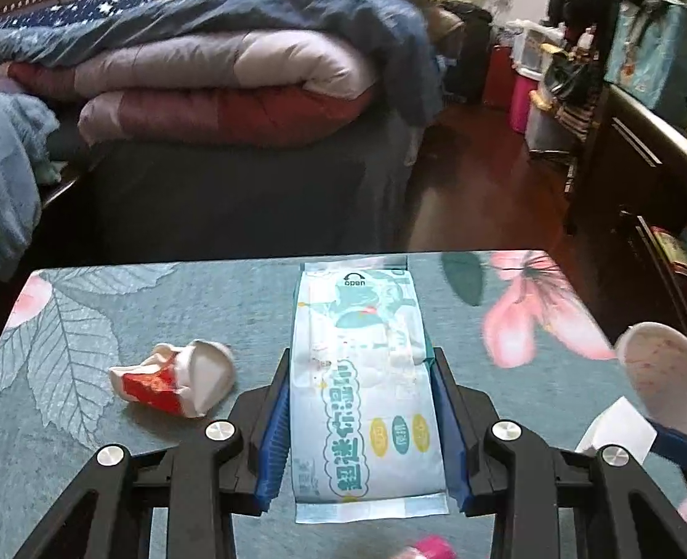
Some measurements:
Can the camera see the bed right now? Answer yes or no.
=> Yes.
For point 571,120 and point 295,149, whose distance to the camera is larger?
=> Point 571,120.
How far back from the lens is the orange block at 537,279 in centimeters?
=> This image doesn't seem to have an orange block in it.
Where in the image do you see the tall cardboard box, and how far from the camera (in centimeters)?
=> This image doesn't seem to have a tall cardboard box in it.
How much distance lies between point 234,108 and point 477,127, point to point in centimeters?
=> About 204.3 cm.
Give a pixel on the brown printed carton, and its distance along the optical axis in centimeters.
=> I'd need a view that shows the brown printed carton, and this one doesn't.
